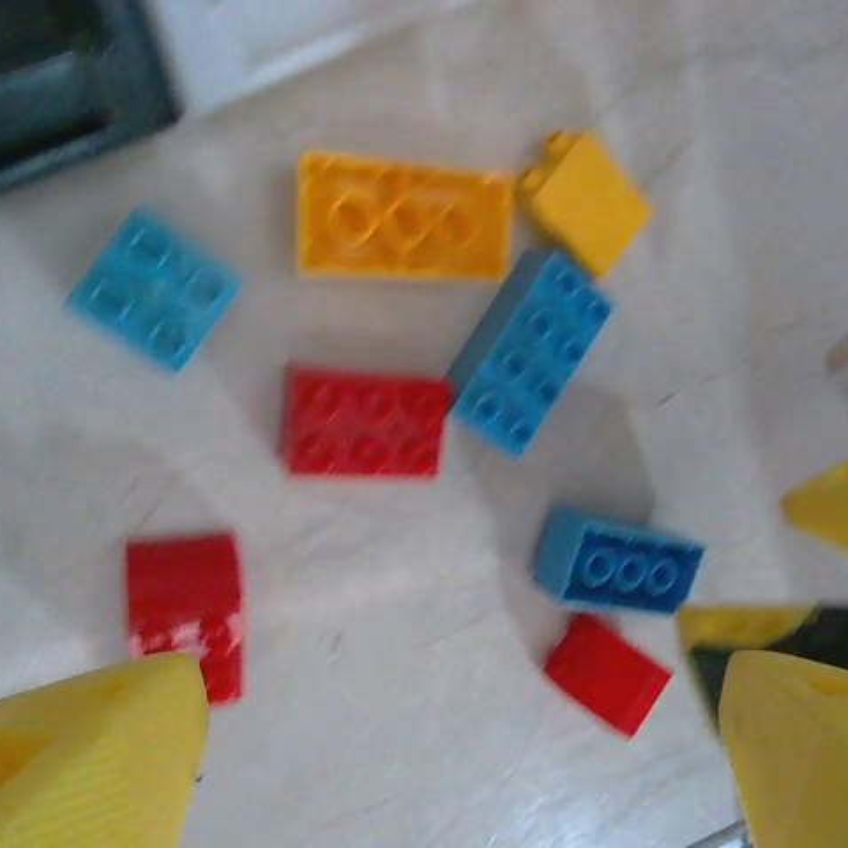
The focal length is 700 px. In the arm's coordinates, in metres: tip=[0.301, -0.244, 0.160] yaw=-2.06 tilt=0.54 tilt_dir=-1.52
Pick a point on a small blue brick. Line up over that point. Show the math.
Small blue brick: pixel (509, 375)
Where the gripper would land: (253, 466)
Offset right in the picture ≈ 0.076 m
Offset up in the picture ≈ 0.027 m
Picture right, in the arm's axes = (cos(yaw), sin(yaw)) = (cos(-2.06), sin(-2.06)) = (-0.470, -0.883)
Picture up, in the arm's axes = (-sin(yaw), cos(yaw)) = (0.883, -0.470)
Move = offset right · picture right + offset up · picture up = 0.076 · (-0.470, -0.883) + 0.027 · (0.883, -0.470) = (-0.012, -0.080) m
Target = tip + move = (0.301, -0.244) + (-0.012, -0.080) = (0.289, -0.324) m
Length of the move = √((-0.012)² + (-0.080)²) = 0.081 m
Lined up before the move (within 0.02 m)? 0.081 ≥ 0.02, so no
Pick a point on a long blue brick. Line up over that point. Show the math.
Long blue brick: pixel (599, 564)
Where the gripper would land: (253, 466)
Offset right in the picture ≈ 0.121 m
Offset up in the picture ≈ -0.048 m
Picture right, in the arm's axes = (cos(yaw), sin(yaw)) = (cos(-2.06), sin(-2.06)) = (-0.470, -0.883)
Picture up, in the arm's axes = (-sin(yaw), cos(yaw)) = (0.883, -0.470)
Move = offset right · picture right + offset up · picture up = 0.121 · (-0.470, -0.883) + (-0.048) · (0.883, -0.470) = (-0.099, -0.084) m
Target = tip + move = (0.301, -0.244) + (-0.099, -0.084) = (0.202, -0.328) m
Length of the move = √((-0.099)² + (-0.084)²) = 0.130 m
Lined up before the move (within 0.02 m)? 0.130 ≥ 0.02, so no
